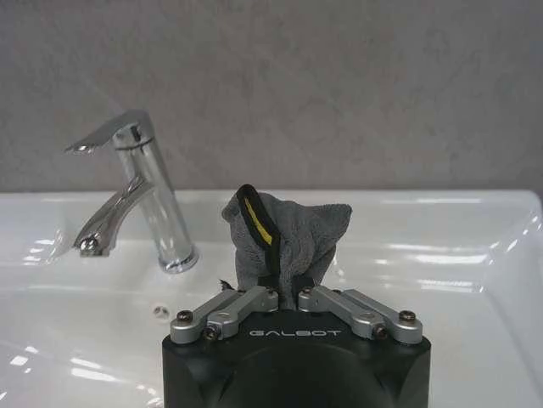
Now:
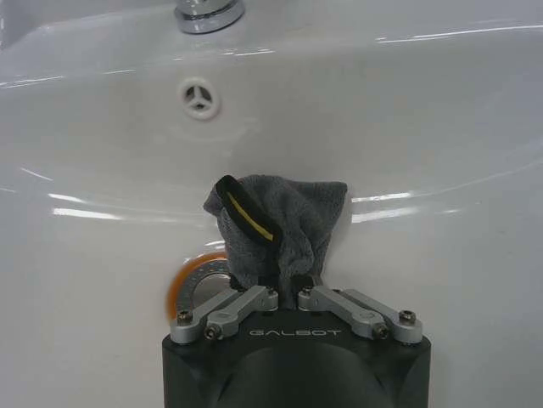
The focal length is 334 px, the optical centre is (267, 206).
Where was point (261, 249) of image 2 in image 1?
moved
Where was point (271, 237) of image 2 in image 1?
moved
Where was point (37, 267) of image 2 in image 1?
out of view
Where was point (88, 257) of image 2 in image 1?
out of view
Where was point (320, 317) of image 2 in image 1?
on the gripper
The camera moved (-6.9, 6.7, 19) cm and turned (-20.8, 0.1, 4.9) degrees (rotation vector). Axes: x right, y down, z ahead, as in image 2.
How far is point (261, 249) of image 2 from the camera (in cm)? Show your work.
Same point in image 1: it moved, so can't triangulate
Depth by eye ≈ 20.6 cm
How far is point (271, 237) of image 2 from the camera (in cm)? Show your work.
Same point in image 1: it moved, so can't triangulate
Depth by eye ≈ 20.3 cm
